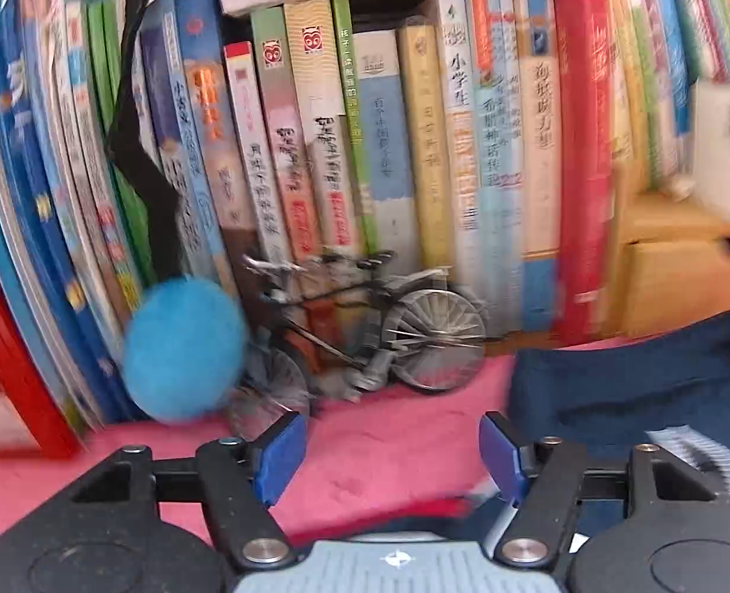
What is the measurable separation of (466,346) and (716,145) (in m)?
0.227

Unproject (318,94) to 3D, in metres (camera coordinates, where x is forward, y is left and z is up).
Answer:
(0.222, 0.027, 0.110)

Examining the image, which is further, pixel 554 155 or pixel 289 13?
pixel 554 155

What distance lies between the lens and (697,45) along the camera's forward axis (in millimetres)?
223

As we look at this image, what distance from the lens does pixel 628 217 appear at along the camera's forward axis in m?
0.236

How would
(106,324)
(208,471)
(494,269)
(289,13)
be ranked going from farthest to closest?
(494,269) → (106,324) → (289,13) → (208,471)

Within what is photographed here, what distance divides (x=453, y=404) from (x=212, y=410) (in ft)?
0.433

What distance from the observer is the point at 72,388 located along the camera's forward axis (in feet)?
0.784

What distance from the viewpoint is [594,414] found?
174mm

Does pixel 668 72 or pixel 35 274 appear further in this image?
pixel 668 72

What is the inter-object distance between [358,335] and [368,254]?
4.9 cm

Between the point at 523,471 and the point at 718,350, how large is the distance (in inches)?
7.55

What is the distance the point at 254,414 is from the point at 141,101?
17.7 centimetres

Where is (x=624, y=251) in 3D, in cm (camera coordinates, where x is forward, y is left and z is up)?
(24.1, -16.1, 3.0)

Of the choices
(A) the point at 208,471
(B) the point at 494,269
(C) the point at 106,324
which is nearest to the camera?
(A) the point at 208,471

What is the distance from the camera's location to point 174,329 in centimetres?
20.4

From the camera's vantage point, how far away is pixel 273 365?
234 millimetres

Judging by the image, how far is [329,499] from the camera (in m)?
0.186

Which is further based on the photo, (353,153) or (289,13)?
(353,153)

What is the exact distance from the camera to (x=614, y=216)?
0.236m

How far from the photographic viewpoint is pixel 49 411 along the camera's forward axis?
22.6 centimetres

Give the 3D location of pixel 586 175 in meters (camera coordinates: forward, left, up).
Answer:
(0.223, -0.125, 0.071)

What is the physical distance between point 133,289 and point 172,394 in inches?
2.56
